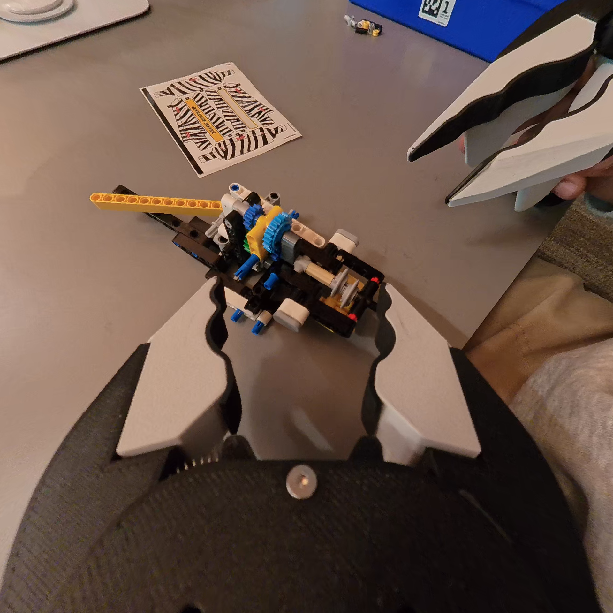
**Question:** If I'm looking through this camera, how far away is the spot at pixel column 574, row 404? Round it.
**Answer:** 12 cm

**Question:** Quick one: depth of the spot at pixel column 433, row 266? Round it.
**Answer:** 19 cm

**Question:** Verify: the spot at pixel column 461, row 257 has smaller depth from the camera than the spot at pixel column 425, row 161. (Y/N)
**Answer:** Y

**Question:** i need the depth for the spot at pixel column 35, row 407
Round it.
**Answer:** 14 cm

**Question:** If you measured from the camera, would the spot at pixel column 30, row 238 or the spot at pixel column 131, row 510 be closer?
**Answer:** the spot at pixel column 131, row 510

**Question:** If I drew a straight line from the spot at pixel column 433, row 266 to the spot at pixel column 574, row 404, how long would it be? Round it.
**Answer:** 11 cm

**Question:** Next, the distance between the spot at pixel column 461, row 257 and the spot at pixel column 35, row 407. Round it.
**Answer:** 29 cm

